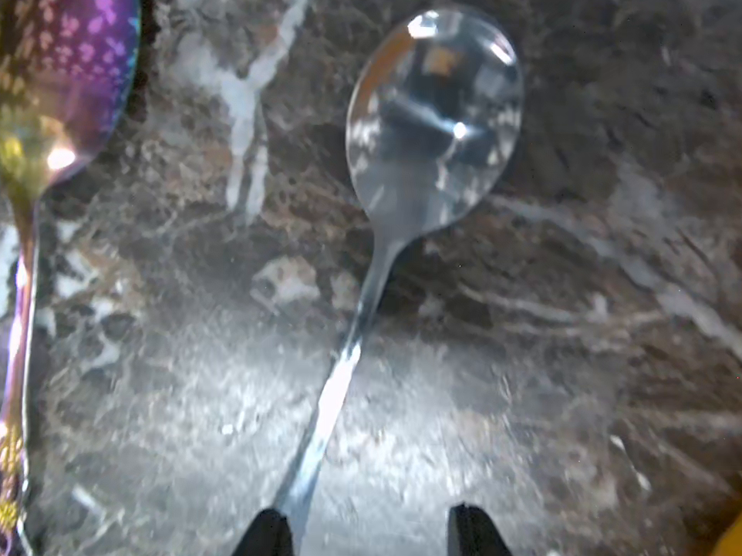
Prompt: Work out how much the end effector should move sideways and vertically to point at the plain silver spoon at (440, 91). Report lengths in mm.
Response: 15 right, 63 up

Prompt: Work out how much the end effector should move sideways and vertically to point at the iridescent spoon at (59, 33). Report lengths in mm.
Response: 64 left, 74 up

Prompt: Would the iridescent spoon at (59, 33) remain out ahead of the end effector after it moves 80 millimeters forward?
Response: No

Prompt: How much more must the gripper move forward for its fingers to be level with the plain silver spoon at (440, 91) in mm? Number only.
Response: 47

